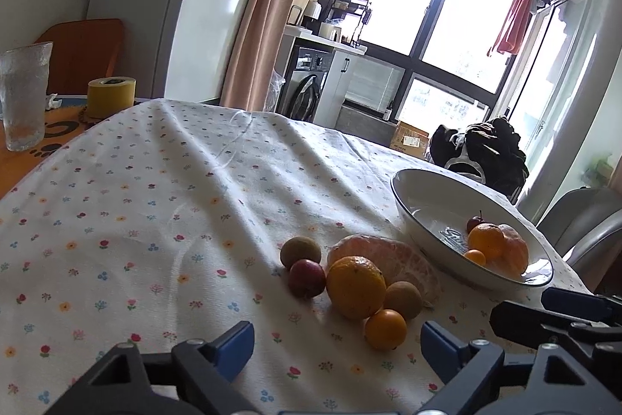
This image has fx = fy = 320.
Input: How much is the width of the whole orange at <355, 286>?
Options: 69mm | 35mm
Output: 35mm
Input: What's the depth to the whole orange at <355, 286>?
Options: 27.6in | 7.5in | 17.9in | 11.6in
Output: 7.5in
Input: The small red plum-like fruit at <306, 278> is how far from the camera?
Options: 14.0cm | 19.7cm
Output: 19.7cm
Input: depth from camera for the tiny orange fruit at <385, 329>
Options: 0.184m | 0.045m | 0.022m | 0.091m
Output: 0.184m
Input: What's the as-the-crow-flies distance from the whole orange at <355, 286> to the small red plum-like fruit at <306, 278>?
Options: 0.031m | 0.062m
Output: 0.031m
